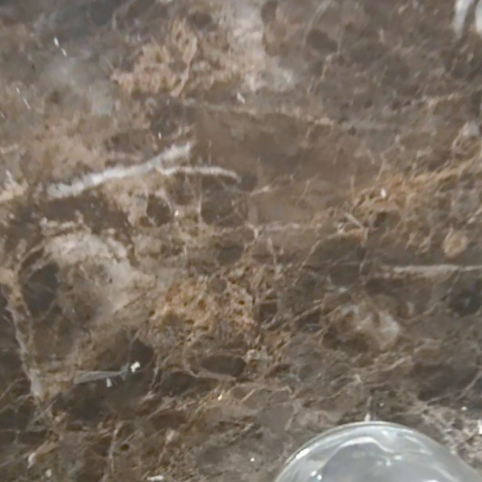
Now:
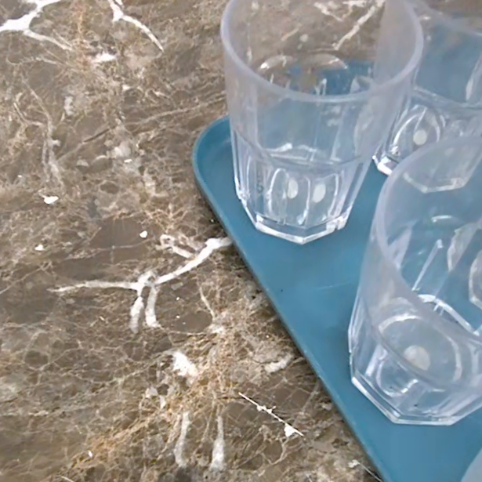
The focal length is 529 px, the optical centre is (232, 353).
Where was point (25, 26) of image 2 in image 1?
out of view
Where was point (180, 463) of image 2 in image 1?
out of view
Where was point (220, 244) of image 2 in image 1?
out of view
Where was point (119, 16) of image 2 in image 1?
out of view
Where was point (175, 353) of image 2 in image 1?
out of view
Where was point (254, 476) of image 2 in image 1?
out of view
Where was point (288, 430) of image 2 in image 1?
out of view
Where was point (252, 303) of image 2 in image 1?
out of view
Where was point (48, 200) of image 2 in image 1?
out of view
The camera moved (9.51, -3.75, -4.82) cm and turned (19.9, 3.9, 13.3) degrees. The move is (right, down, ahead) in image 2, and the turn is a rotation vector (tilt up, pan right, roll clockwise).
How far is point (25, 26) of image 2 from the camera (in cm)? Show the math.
Match in image 1: out of view, so can't triangulate
Estimated depth ≈ 35.9 cm
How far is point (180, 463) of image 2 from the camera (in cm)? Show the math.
Match in image 1: out of view, so can't triangulate
Estimated depth ≈ 23.4 cm
